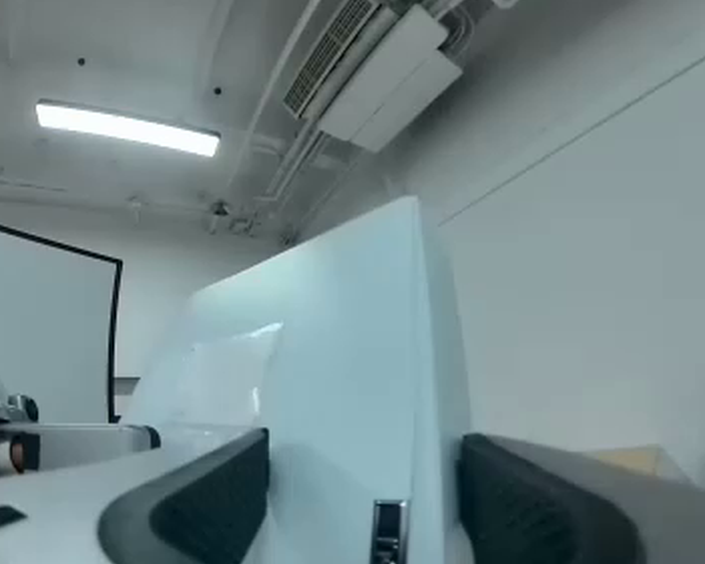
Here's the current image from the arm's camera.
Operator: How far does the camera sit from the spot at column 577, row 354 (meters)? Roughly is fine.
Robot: 1.1 meters
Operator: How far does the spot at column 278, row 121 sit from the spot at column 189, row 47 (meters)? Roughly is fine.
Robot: 0.9 meters
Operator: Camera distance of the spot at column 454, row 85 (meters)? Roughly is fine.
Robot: 1.8 meters
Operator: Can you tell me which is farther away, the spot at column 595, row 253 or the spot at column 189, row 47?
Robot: the spot at column 189, row 47
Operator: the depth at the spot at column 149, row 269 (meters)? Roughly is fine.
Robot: 2.6 meters
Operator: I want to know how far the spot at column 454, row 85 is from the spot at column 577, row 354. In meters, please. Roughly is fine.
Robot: 1.8 meters
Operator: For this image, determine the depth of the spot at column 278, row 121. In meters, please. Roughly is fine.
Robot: 2.2 meters
